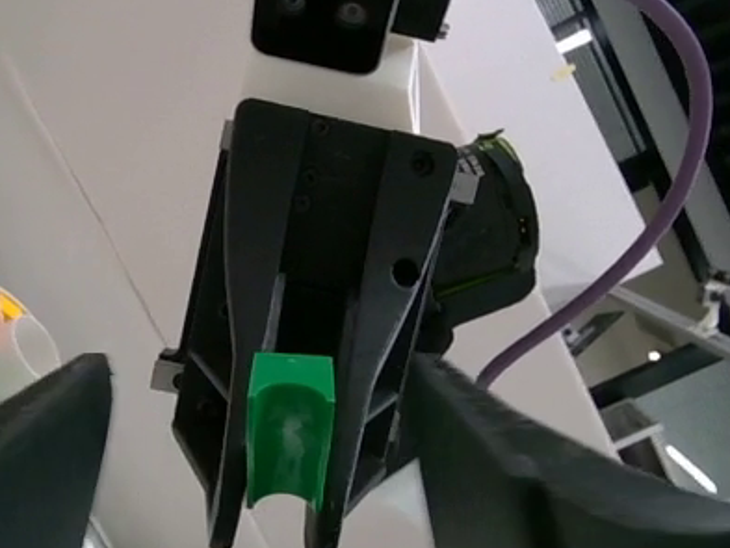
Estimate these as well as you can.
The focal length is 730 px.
**Question:** What depth would a depth sensor at the camera report for the brick? Give it in cm. Number only.
**Answer:** 14.3

**Question:** What does the brick measure across? Give it in cm. Number only.
**Answer:** 1.7

